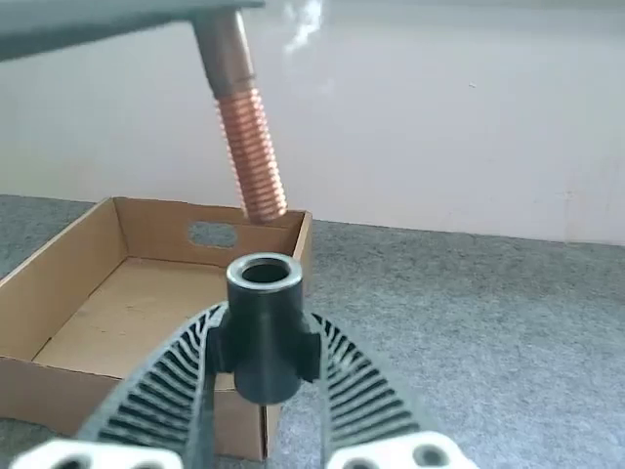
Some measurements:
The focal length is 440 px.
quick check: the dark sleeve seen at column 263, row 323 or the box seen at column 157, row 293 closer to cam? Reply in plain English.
Between the box seen at column 157, row 293 and the dark sleeve seen at column 263, row 323, the nearer to the camera turns out to be the dark sleeve.
